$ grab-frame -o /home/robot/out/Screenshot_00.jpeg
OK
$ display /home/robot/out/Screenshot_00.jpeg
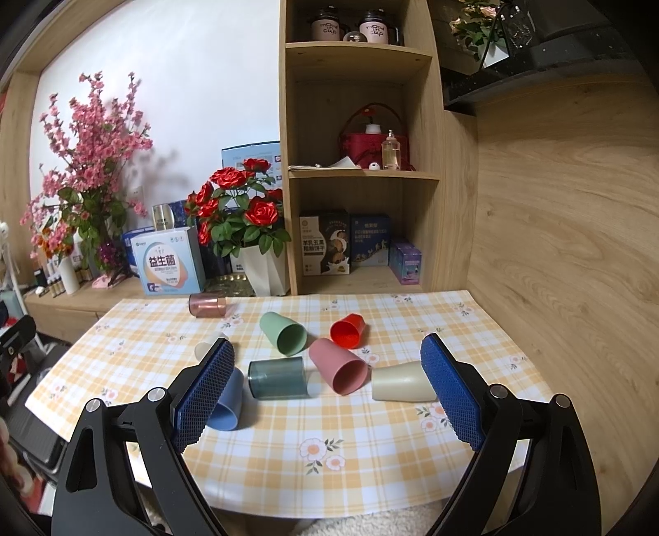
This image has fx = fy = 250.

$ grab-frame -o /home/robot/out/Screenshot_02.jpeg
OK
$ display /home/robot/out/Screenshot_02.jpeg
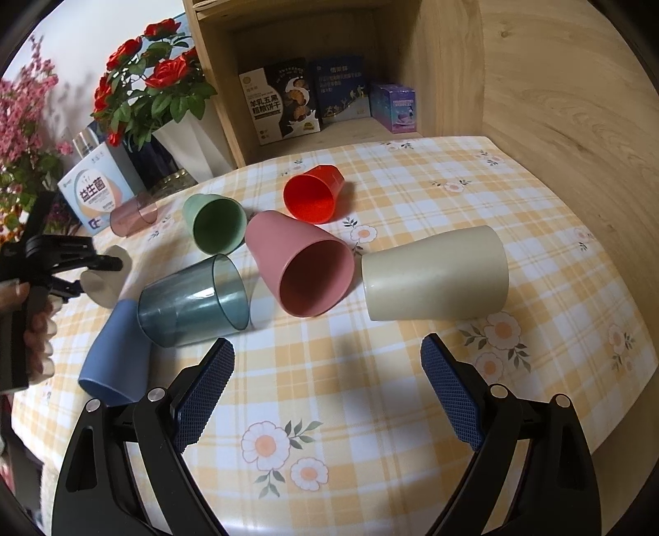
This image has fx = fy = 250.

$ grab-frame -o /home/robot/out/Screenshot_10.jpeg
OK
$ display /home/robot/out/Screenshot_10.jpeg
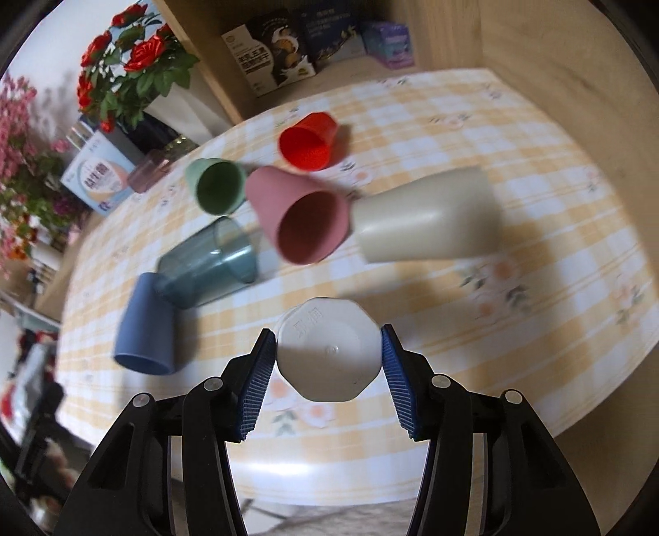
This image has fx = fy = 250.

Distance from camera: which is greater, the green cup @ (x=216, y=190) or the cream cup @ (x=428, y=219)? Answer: the green cup
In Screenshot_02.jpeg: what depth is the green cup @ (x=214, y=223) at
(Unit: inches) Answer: 11.9 inches
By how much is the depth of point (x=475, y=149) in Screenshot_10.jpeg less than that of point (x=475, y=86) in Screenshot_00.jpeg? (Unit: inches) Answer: 5.0 inches
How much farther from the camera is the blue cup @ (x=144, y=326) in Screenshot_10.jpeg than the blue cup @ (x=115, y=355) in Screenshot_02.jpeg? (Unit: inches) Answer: 1.8 inches
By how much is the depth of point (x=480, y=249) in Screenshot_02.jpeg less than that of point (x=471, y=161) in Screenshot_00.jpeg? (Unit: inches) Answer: 17.1 inches
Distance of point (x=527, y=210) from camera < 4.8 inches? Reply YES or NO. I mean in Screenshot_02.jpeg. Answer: NO
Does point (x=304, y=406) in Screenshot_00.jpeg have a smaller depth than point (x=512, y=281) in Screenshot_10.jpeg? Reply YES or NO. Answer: NO
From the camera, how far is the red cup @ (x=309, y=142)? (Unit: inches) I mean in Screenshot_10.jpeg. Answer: 11.4 inches
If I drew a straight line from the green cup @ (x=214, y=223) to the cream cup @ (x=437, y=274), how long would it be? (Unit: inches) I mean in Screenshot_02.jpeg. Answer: 10.6 inches
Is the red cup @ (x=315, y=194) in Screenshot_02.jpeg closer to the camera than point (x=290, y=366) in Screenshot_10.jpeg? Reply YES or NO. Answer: NO
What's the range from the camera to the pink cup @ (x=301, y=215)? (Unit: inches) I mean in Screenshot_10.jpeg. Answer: 9.8 inches
